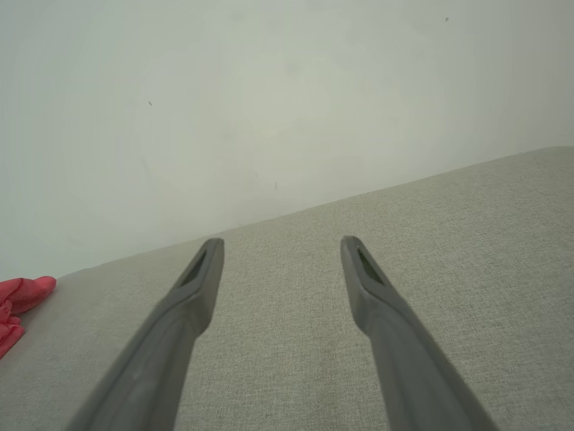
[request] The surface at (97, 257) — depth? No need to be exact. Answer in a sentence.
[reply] The depth is 79 cm.
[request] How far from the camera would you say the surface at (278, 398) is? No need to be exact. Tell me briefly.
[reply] Approximately 20 cm.
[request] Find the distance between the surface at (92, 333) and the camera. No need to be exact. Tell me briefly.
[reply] 34 cm.
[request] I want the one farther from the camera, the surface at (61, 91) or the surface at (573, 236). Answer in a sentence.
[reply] It's the surface at (61, 91).
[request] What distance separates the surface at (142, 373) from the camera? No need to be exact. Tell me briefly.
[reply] Roughly 6 cm.
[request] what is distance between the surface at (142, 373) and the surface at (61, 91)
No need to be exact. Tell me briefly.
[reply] Close to 77 cm.
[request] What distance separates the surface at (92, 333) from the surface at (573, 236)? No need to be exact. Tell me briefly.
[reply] roughly 51 cm
